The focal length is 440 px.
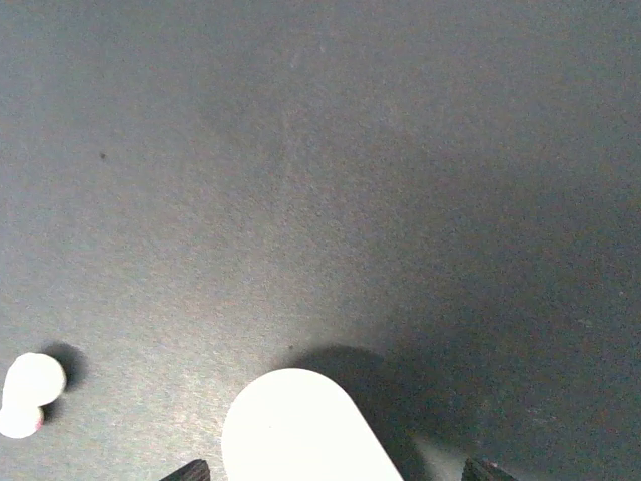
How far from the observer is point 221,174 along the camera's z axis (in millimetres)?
147

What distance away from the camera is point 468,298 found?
0.399ft

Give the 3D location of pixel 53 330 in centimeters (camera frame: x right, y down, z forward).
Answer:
(-9.8, 3.3, 15.9)

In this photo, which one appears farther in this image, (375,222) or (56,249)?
(56,249)

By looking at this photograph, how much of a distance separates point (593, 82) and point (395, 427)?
111 millimetres

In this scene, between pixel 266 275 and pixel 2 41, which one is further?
pixel 2 41

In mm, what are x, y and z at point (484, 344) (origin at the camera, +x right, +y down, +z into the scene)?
(45, 29, 119)

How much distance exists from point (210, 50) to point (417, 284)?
10.7 centimetres

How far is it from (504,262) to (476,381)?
0.034 m

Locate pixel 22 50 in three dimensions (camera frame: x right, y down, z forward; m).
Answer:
(-0.122, -0.078, 0.178)

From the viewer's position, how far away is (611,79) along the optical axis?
0.384ft

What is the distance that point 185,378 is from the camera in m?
0.142

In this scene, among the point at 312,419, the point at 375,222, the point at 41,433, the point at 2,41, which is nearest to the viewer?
the point at 312,419

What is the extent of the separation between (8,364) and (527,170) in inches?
7.58

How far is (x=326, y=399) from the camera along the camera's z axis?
0.355 feet

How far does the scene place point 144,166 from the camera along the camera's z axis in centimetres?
15.5

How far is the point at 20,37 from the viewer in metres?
0.179

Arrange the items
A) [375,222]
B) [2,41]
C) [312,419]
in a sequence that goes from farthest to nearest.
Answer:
[2,41]
[375,222]
[312,419]

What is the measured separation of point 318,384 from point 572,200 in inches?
3.30

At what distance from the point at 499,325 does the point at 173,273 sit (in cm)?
10.4

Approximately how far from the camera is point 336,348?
130 mm

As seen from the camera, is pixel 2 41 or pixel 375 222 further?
pixel 2 41

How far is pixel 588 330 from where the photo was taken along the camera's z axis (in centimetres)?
11.3
